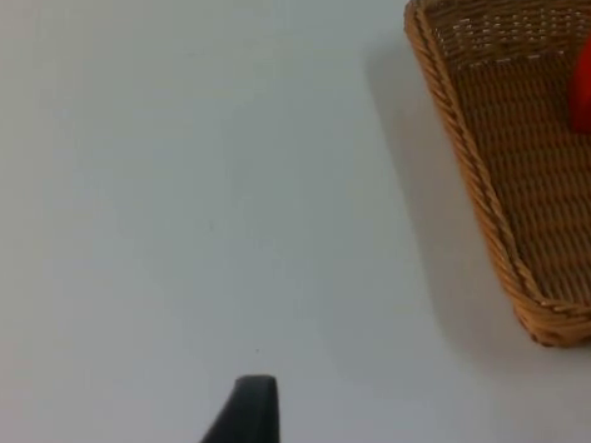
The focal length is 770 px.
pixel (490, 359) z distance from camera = 45.3 centimeters
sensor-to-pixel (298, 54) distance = 64.9 centimeters
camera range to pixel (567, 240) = 49.5 centimeters
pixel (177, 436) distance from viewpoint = 43.2 centimeters
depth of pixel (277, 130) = 58.9 centimeters
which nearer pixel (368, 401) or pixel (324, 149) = pixel (368, 401)
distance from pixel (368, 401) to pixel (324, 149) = 20.6 centimeters
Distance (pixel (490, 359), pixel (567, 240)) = 10.0 centimeters
